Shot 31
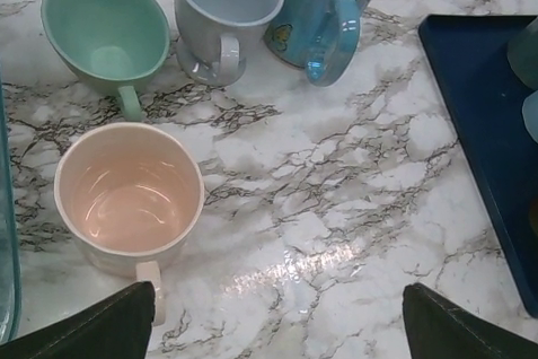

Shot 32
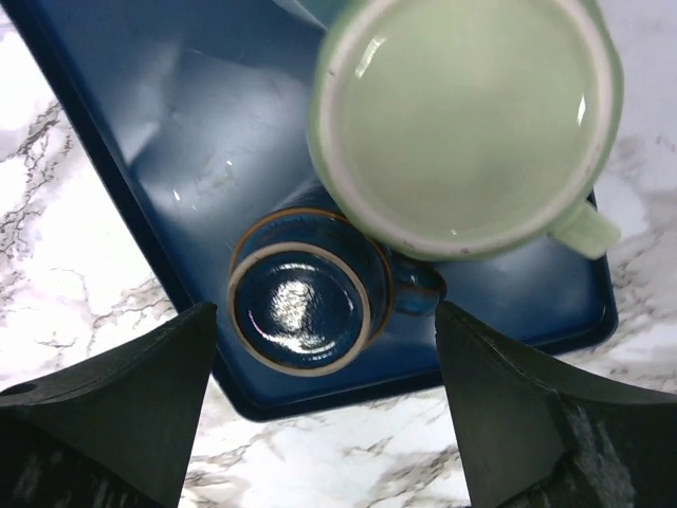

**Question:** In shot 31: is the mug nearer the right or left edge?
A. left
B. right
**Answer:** A.

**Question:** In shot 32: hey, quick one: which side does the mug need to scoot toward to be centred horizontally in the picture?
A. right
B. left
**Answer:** B.

